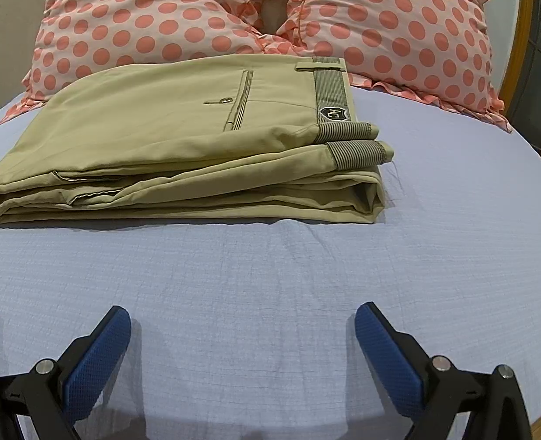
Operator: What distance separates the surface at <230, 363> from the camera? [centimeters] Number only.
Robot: 9.8
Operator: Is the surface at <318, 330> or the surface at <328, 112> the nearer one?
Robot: surface at <318, 330>
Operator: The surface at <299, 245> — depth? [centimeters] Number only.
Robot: 14.1
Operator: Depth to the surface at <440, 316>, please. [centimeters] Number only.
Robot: 11.4
